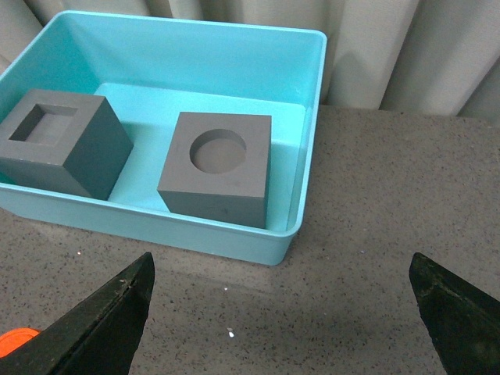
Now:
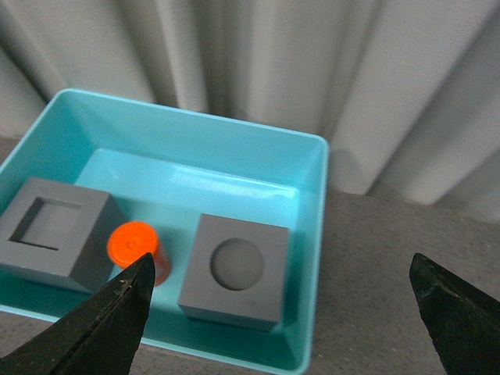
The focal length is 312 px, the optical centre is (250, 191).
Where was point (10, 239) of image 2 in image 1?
[10, 138]
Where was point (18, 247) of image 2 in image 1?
[16, 144]
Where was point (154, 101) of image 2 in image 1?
[149, 17]
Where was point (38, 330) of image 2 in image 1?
[44, 237]
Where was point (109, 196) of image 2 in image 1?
[105, 100]
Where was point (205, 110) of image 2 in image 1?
[200, 19]
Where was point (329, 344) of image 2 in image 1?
[337, 247]
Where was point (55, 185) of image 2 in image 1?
[53, 94]
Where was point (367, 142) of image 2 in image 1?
[371, 33]
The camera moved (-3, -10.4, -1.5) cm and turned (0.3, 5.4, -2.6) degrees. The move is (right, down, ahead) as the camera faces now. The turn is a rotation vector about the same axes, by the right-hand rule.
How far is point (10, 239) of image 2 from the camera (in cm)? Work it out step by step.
Match in image 1: (10, 138)
Lens distortion: small
With the camera's turn undone = (10, 138) rotated by (-0.3, -5.4, 2.6) degrees = (-37, 123)
Disparity in y = 123 - 239 = -116 px
Pixels from centre = 123 - 191 = -68 px
Depth = (focal length * move down - pixels from centre * move ahead) / disparity = (312 * (-10.4) - (-68) * (-1.5)) / (-116) = (-3244.8 - 102) / (-116) = -3346.8 / (-116) = 28.9 cm
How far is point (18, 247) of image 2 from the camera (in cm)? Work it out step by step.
Match in image 1: (16, 144)
Lens distortion: small
With the camera's turn undone = (16, 144) rotated by (-0.3, -5.4, 2.6) degrees = (-31, 130)
Disparity in y = 130 - 247 = -117 px
Pixels from centre = 130 - 191 = -61 px
Depth = (focal length * move down - pixels from centre * move ahead) / disparity = (312 * (-10.4) - (-61) * (-1.5)) / (-117) = (-3244.8 - 91.5) / (-117) = -3336.3 / (-117) = 28.5 cm
